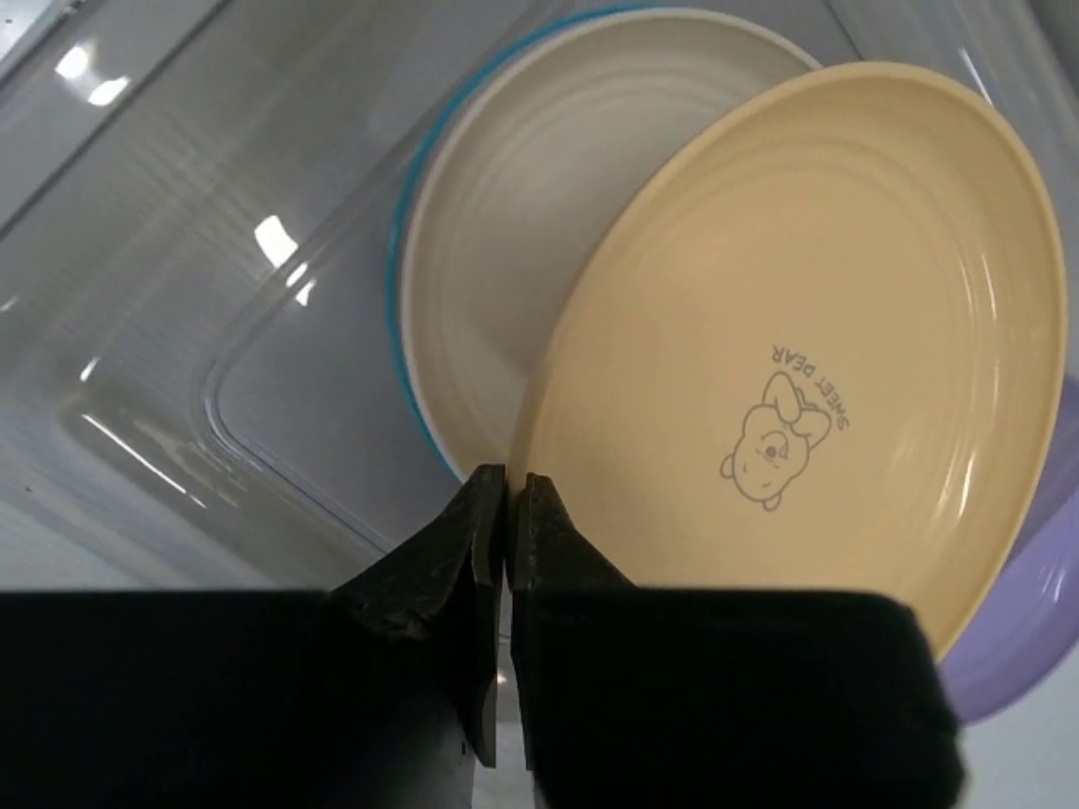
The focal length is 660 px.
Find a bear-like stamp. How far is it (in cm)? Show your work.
Pixel: (784, 428)
Endpoints: (741, 492), (805, 397)
Apparent size = √((805 − 741)² + (492 − 397)²) = 115 px
Physical size ≈ 3.3 cm
Distance from the camera = focal length × physical size / apparent size = 660 × 3.3 / 115 = 18.9 cm
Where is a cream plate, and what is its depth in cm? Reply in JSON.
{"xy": [796, 386], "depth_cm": 18.7}
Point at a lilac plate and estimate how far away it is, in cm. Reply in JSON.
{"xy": [1024, 627], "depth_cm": 37.2}
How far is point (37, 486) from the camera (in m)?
0.226
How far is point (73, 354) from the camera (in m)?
0.219
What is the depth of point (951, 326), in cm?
20.7
